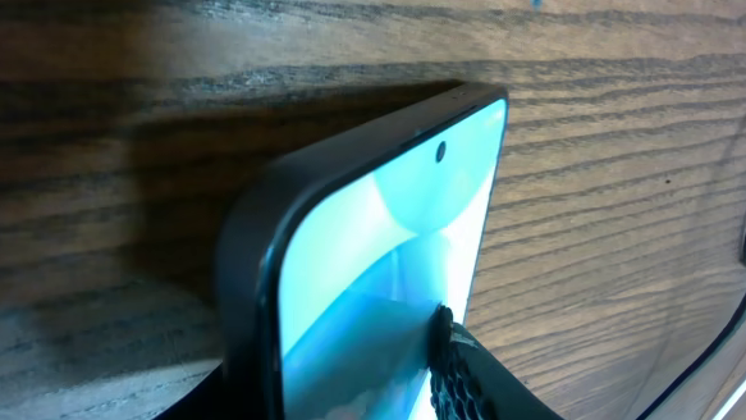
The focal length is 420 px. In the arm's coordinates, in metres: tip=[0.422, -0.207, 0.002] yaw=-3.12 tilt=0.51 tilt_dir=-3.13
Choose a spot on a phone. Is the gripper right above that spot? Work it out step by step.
Phone: at (349, 237)
Spot straight below the gripper: (362, 340)
Offset right in the picture ≈ -0.011 m
Offset up in the picture ≈ 0.040 m
Picture right, in the arm's axes = (cos(yaw), sin(yaw)) = (cos(-3.12), sin(-3.12)) = (-1.000, -0.022)
Picture up, in the arm's axes = (-sin(yaw), cos(yaw)) = (0.022, -1.000)
Move = offset right × picture right + offset up × picture up = -0.011 × (-1.000, -0.022) + 0.040 × (0.022, -1.000) = (0.012, -0.040) m
Goal = tip + move = (0.422, -0.207) + (0.012, -0.040) = (0.434, -0.247) m
Length of the move = √(0.012² + (-0.040)²) = 0.042 m
Lined up (within 0.02 m)? 0.042 ≥ 0.02, so no
